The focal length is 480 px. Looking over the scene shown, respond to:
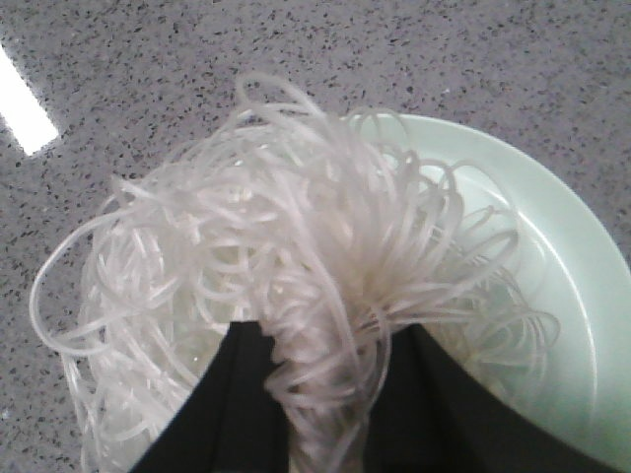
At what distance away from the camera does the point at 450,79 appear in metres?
0.227

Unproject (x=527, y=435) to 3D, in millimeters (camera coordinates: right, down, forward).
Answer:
(31, 30, 71)

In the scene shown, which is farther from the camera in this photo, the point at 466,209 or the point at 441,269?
the point at 466,209

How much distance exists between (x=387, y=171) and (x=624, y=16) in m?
0.186

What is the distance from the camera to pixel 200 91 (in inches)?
9.16

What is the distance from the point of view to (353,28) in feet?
0.783

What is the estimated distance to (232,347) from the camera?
9.7 centimetres

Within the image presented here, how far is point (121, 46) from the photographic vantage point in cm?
24.2

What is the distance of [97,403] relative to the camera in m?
0.154

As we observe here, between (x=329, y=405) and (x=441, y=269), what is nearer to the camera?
(x=329, y=405)

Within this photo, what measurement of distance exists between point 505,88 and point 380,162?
0.416 feet

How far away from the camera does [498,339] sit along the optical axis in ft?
0.611

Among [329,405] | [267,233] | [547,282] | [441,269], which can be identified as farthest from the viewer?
[547,282]

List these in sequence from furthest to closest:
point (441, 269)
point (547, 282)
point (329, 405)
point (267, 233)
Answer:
point (547, 282) > point (441, 269) > point (267, 233) > point (329, 405)

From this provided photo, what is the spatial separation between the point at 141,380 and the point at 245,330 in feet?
0.166

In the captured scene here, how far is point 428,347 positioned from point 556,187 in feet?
0.405

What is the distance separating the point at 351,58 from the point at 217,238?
5.67 inches

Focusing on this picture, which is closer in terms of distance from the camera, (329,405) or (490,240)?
(329,405)

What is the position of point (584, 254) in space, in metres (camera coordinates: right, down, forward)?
(0.104, 0.011, 0.187)

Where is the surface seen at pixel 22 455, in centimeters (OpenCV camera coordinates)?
(-11.2, 8.9, 18.8)

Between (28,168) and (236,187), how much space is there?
0.149m

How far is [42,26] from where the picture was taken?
0.815 ft

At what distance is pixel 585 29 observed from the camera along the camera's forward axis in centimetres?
23.2
